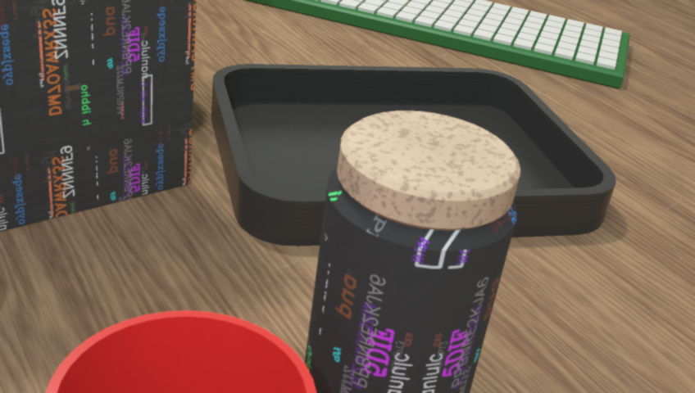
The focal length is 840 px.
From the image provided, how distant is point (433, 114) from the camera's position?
327mm

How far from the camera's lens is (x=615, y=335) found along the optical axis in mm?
444

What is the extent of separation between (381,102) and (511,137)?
10.3cm

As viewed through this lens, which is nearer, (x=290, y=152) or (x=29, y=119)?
(x=29, y=119)

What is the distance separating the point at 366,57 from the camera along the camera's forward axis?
741mm

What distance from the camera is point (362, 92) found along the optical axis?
646 millimetres

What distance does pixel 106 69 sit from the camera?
44.6cm

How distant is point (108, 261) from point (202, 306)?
6.2cm

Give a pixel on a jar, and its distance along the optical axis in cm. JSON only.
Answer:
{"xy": [410, 255], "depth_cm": 28.3}

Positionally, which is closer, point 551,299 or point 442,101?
point 551,299

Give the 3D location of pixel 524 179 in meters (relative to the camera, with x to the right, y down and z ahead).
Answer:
(0.121, -0.011, 0.574)

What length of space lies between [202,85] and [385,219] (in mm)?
395

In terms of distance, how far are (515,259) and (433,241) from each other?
8.84 inches

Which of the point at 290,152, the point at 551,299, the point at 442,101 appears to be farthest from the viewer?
the point at 442,101

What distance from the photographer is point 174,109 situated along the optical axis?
0.486m

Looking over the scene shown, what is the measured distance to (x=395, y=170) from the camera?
283mm

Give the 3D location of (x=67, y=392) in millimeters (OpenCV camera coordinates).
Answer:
(-85, 60, 256)

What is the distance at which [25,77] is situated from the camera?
1.380ft
